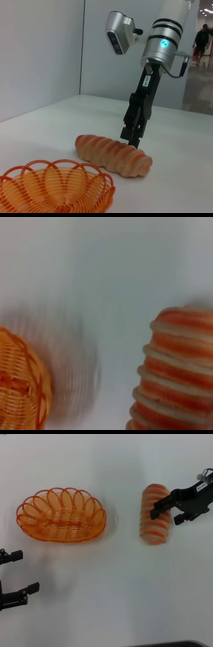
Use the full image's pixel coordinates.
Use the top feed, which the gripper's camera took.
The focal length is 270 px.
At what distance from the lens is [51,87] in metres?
0.74

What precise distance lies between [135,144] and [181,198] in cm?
10.1

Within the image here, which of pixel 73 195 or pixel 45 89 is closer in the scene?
pixel 73 195

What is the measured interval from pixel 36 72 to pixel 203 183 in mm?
461

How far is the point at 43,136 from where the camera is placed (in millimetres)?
536

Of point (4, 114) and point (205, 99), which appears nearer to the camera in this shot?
point (4, 114)

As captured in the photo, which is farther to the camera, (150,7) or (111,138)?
(150,7)

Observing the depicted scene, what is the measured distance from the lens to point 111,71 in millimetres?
849

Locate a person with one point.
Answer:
(201, 41)

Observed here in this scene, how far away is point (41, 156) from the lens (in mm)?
454

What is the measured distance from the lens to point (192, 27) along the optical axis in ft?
2.46

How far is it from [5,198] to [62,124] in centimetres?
32.7

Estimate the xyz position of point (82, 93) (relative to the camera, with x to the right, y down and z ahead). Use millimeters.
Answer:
(-81, -45, 897)

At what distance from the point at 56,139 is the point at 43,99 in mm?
222

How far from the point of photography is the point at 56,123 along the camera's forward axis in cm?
61.8

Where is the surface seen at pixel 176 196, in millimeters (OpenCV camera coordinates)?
(94, 122, 372)

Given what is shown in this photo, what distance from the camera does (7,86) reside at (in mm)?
596

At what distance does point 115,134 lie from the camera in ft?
1.89
